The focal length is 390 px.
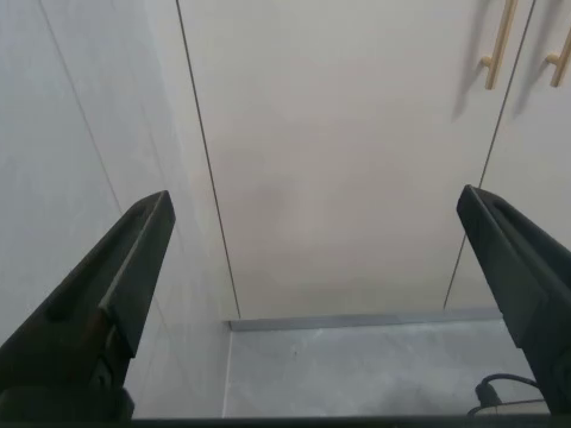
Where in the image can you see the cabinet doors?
(350, 155)

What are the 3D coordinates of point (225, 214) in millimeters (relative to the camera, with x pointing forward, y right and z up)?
(596, -92, -1)

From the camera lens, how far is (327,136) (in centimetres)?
52.2

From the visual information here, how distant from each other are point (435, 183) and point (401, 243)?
122 millimetres

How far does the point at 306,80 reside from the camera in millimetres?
471

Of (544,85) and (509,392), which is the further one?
(509,392)

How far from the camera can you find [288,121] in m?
0.505

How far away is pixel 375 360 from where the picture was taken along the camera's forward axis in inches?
31.41

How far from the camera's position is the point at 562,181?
23.31 inches

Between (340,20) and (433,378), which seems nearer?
(340,20)

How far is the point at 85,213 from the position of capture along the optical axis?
262mm

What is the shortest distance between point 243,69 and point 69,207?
0.284 m

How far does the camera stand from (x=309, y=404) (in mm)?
731

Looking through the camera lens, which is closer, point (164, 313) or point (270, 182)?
point (164, 313)

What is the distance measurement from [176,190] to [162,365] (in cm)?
20.3

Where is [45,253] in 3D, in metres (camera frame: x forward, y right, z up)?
(0.220, -0.137, -0.023)

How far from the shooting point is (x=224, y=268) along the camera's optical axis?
26.21 inches

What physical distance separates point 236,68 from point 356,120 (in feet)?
0.546
